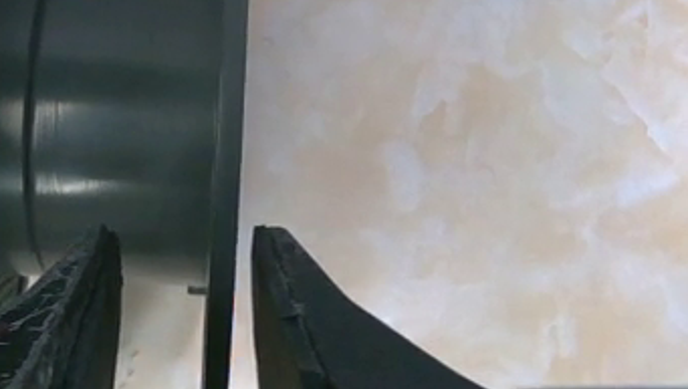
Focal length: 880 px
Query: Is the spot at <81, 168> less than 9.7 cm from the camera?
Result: No
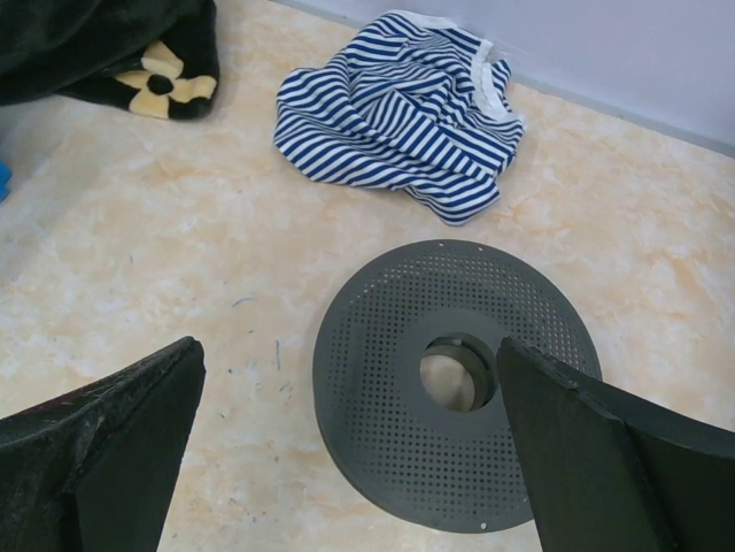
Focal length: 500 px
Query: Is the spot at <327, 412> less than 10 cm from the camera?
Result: No
